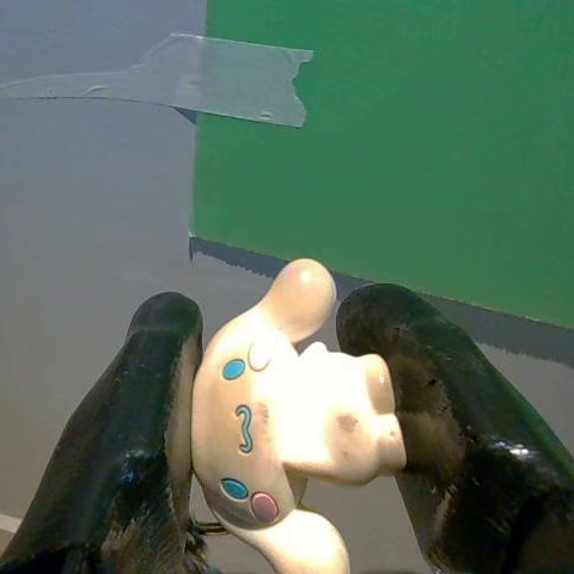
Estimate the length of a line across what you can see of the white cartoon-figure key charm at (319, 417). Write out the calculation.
Real size ~ 3.5 cm
Edges: (203, 490), (388, 374)
Apparent size = sqrt((388 - 203)**2 + (490 - 374)**2) = 218 px
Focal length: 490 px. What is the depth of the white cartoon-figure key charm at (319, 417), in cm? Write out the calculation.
Depth = focal length * real size / apparent size = 490 * 3.5 / 218 = 7.9 cm
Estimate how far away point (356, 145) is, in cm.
29.8
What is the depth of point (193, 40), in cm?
29.6
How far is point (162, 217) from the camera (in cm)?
36.5
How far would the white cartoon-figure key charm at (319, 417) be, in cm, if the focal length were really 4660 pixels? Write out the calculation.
Depth = focal length * real size / apparent size = 4660 * 3.5 / 218 = 74.8 cm
